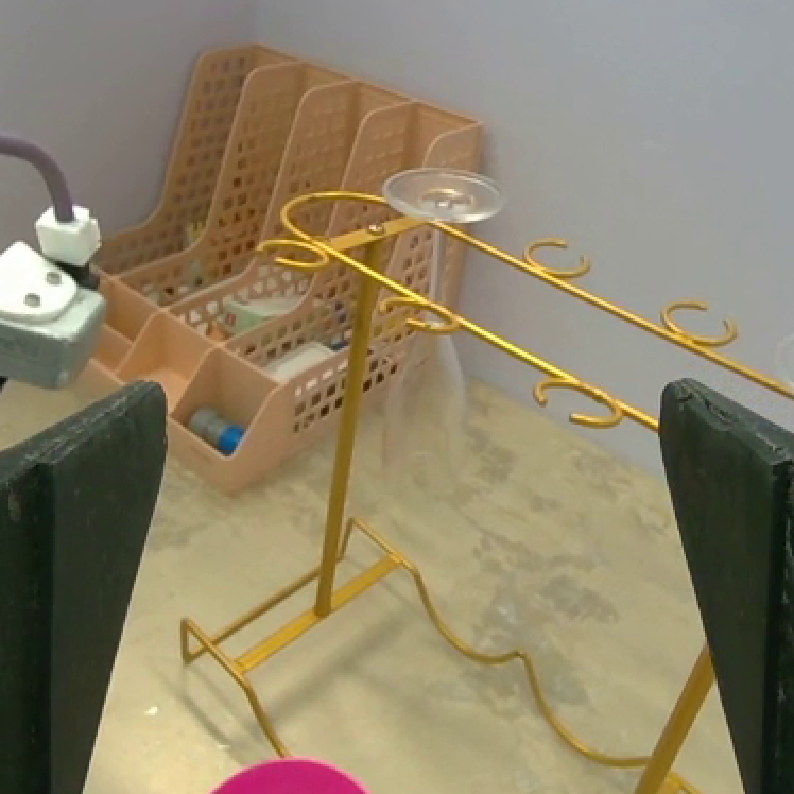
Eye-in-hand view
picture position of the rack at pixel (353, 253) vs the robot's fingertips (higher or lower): higher
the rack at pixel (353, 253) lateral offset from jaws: left by 3.1 centimeters
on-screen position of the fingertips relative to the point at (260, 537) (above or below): above
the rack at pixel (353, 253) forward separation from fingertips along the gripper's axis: 20.6 centimeters
